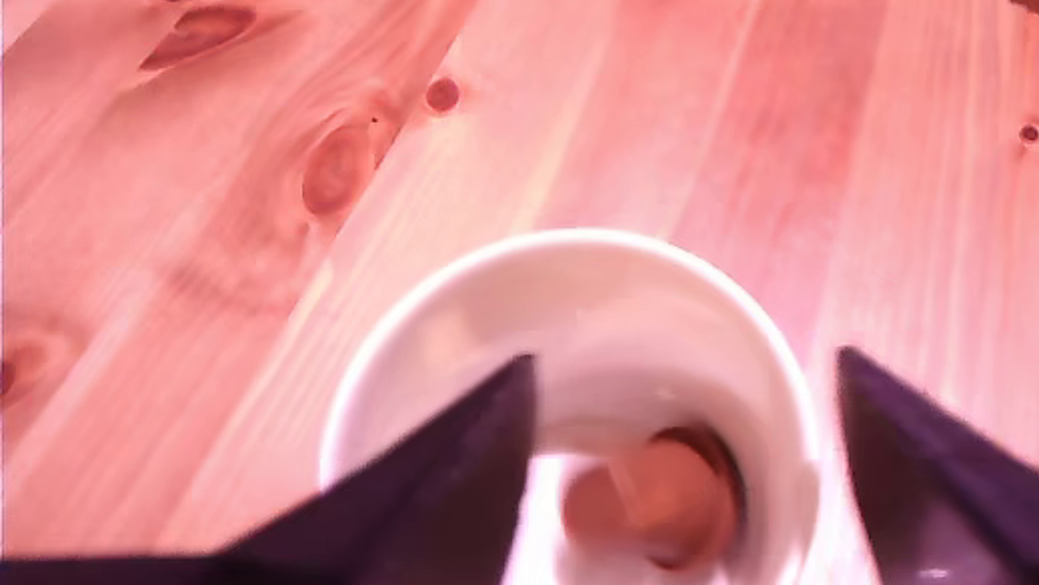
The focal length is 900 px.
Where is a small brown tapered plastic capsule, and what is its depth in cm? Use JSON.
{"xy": [665, 499], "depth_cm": 19.9}
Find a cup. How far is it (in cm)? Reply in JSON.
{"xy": [647, 341], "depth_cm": 19.3}
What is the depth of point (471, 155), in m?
0.28
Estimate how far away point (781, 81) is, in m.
0.30
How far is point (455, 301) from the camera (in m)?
0.17
